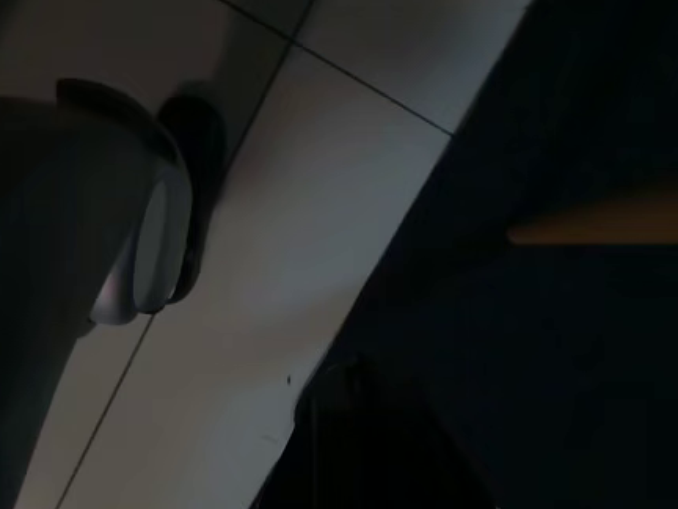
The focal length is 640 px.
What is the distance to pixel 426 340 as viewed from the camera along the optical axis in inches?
26.19

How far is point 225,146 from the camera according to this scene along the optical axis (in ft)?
1.912

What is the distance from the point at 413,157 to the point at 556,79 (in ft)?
0.508

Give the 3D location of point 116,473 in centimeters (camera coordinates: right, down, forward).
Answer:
(-23.5, 23.1, 65.1)

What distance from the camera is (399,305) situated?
0.650 meters

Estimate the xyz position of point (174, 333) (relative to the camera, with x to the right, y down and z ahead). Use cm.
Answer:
(-16.4, 7.8, 62.0)

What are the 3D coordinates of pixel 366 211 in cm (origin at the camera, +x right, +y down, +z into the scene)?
(2.5, -4.3, 62.0)

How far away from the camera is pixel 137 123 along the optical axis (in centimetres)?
26.3

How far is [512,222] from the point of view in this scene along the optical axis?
645mm

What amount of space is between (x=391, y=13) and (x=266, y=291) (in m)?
0.284

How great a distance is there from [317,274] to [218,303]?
0.102m

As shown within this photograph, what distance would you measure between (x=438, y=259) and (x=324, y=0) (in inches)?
10.57

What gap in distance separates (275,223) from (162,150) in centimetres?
33.0

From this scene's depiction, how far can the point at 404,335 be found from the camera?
660mm

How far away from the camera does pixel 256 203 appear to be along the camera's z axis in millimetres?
602

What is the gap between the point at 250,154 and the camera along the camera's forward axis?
589mm

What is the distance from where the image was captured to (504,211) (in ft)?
2.105

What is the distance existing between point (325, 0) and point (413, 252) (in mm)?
249
